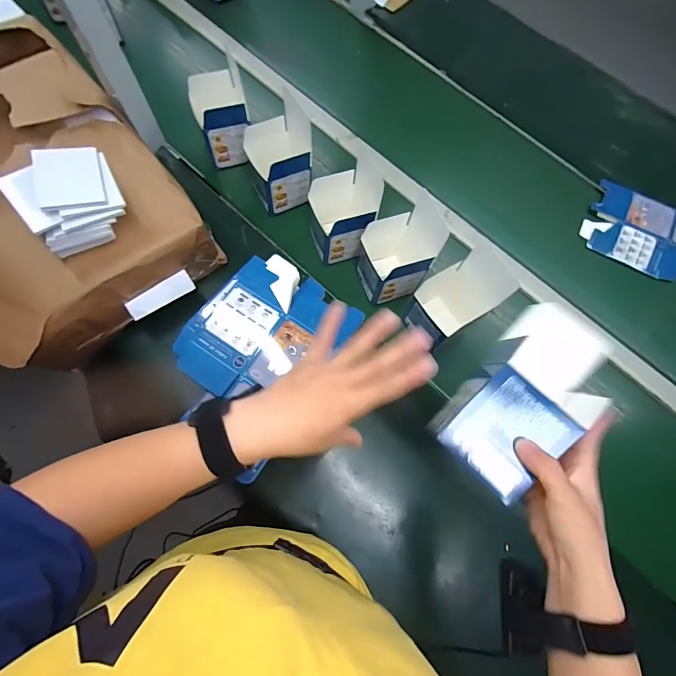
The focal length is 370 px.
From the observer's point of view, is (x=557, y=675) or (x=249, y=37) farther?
(x=249, y=37)

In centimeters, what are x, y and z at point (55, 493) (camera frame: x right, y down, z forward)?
(-20.8, 11.5, 27.3)

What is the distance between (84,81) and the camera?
0.577 meters

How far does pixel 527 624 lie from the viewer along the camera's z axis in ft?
1.054

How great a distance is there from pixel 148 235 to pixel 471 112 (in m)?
0.677

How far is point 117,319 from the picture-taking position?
1.792ft

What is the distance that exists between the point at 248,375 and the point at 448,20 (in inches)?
35.22

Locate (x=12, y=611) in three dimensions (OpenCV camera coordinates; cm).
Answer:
(-16.5, 13.8, 18.7)

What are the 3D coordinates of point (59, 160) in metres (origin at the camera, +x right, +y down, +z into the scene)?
(-0.365, -0.233, 0.486)

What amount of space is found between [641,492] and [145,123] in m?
1.045

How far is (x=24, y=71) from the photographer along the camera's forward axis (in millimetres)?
521

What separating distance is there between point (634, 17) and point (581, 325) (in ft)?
8.162

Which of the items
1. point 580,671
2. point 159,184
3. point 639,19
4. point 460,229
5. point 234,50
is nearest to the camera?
point 580,671

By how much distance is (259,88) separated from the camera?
752mm

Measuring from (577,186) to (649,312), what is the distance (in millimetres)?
282

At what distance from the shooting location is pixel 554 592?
0.305m

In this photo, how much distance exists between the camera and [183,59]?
2.532 ft

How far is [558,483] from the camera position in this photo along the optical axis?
293 millimetres

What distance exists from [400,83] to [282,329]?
671 millimetres

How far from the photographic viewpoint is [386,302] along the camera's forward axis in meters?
0.629

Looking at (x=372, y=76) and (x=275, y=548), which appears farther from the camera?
(x=372, y=76)

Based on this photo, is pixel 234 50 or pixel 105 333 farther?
pixel 234 50

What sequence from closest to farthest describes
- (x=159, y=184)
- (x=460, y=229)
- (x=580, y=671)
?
(x=580, y=671)
(x=159, y=184)
(x=460, y=229)
